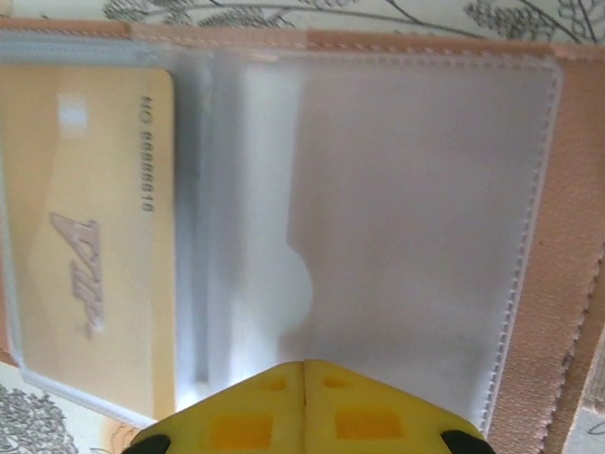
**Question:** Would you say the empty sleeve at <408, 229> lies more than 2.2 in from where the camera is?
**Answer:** yes

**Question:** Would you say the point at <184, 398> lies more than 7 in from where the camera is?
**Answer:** no

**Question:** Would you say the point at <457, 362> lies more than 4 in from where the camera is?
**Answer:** no

